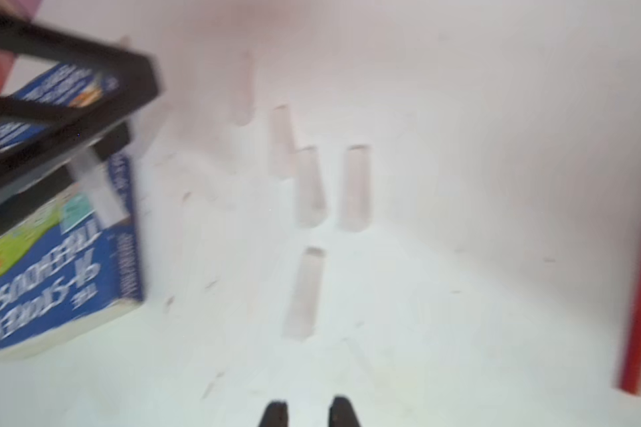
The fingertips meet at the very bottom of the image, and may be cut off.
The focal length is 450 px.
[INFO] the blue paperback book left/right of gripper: Left.
